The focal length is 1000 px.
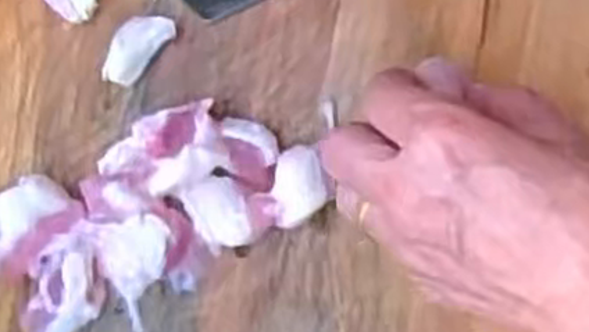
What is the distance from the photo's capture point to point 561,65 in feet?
1.320

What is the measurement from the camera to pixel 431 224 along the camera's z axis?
0.320m

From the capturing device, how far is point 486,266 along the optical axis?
311mm

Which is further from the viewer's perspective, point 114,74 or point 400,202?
point 114,74

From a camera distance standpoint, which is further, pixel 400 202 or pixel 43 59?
pixel 43 59

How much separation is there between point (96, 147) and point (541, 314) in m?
0.199

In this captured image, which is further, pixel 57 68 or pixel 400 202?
pixel 57 68

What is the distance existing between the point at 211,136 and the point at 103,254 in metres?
0.063

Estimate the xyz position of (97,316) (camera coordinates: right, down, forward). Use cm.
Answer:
(-7.8, 5.9, 40.0)

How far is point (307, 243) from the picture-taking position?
1.320 feet

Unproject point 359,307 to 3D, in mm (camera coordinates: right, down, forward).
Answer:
(25, 55, 395)

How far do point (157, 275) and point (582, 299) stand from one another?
0.171m

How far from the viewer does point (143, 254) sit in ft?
1.295

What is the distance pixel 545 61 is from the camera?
1.325 feet

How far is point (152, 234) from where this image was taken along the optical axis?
0.392 meters

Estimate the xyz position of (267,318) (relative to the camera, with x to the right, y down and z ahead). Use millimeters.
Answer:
(-11, 61, 401)

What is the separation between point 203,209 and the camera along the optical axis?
400mm

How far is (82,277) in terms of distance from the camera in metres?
0.392

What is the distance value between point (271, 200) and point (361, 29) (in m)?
0.082

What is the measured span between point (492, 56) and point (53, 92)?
0.600 ft

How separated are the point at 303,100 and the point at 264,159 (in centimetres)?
3.2
